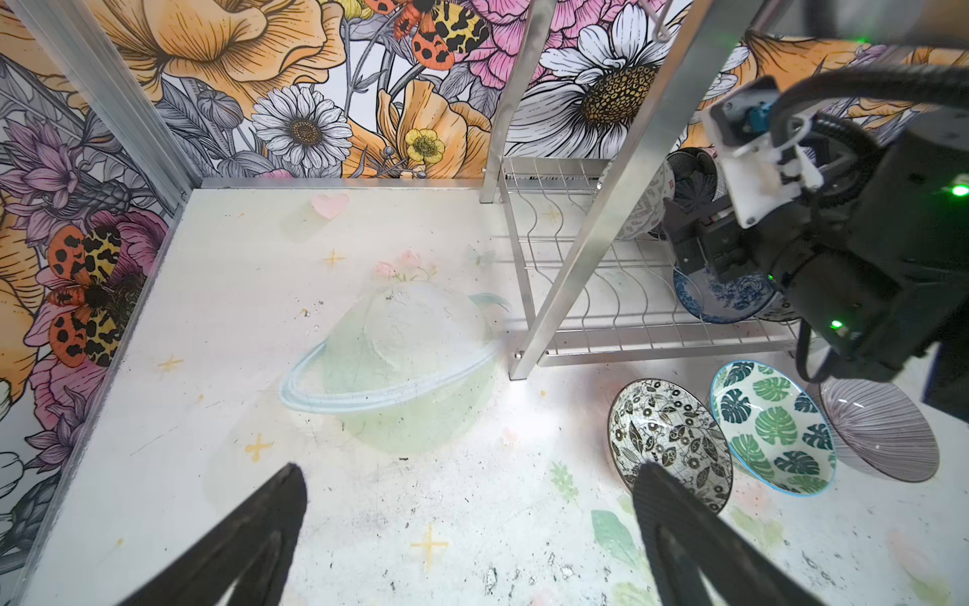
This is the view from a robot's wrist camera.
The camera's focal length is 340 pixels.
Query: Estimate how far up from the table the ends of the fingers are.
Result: 10.6 inches.
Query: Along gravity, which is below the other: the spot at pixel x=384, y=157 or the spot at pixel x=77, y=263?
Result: The spot at pixel x=384, y=157.
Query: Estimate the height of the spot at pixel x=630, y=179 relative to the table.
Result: 10.5 inches.
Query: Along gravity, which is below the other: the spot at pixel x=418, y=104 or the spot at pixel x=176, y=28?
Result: The spot at pixel x=418, y=104.
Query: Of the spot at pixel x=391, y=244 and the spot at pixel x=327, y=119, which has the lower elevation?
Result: The spot at pixel x=391, y=244.
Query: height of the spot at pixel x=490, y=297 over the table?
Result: 0.0 inches.
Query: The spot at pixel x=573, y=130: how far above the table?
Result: 2.9 inches.
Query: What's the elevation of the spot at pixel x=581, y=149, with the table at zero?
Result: 1.6 inches.
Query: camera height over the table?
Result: 14.7 inches.
